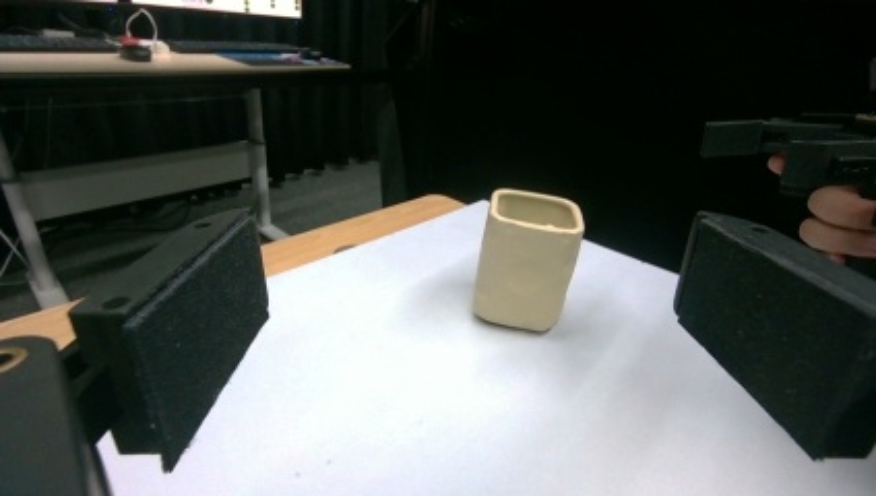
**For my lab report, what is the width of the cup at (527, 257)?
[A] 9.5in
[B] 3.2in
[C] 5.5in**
[B] 3.2in

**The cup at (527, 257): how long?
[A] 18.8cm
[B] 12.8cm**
[B] 12.8cm

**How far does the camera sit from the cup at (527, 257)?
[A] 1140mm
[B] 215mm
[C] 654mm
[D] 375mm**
[D] 375mm

